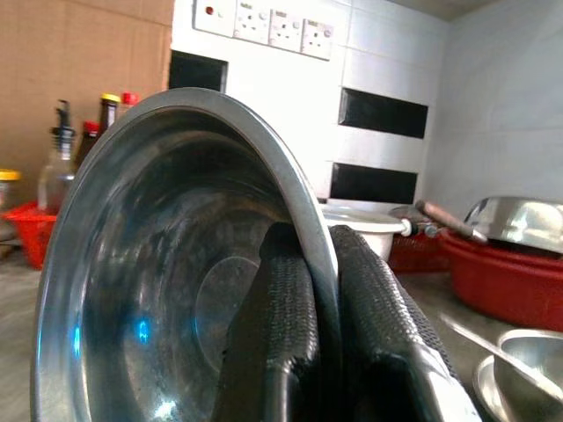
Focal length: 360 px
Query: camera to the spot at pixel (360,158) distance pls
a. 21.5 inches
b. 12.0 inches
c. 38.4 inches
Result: c
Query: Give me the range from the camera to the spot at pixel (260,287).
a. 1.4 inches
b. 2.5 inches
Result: b
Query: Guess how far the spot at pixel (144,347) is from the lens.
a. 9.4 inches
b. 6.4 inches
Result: b
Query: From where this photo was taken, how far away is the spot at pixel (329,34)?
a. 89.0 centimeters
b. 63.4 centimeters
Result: a
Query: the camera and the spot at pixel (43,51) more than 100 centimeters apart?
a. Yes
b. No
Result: b
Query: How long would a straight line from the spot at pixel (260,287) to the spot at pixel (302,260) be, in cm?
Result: 1.1 centimeters.
